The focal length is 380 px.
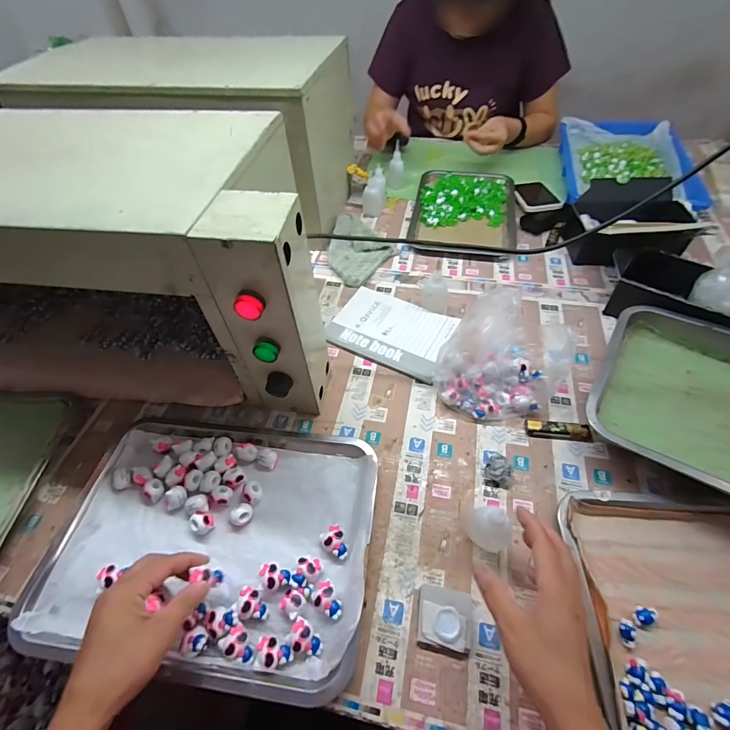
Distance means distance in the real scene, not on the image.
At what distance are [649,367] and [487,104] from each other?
75.0 centimetres

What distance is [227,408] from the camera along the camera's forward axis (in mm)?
546

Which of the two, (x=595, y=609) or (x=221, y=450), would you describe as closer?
(x=595, y=609)

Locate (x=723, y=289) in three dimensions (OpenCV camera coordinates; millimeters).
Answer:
(475, -100, 504)

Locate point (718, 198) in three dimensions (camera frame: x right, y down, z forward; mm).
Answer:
(693, -326, 744)

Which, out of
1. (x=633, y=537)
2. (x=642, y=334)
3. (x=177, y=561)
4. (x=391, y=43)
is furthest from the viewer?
(x=391, y=43)

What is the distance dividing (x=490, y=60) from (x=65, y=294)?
1.017 meters

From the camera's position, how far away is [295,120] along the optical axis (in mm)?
578

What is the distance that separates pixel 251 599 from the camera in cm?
37.8

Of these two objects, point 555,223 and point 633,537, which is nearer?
point 633,537

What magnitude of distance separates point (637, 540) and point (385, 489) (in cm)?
27.9

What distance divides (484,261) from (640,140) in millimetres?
544

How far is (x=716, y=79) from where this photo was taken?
4.574ft

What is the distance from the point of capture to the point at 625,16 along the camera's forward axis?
1.570m

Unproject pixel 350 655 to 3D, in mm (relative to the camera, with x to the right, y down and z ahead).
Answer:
(-14, 269, 351)

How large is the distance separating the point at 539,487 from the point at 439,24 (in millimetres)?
981

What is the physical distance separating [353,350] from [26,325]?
55.8 cm

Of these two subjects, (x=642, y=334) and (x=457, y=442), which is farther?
(x=642, y=334)

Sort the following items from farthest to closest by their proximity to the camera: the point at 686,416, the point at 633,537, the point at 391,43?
the point at 391,43 → the point at 686,416 → the point at 633,537

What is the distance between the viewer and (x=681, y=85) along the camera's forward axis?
4.877ft

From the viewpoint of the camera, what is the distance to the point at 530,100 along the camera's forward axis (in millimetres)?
932

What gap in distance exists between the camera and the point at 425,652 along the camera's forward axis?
36.8 centimetres

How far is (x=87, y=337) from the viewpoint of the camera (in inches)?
24.42
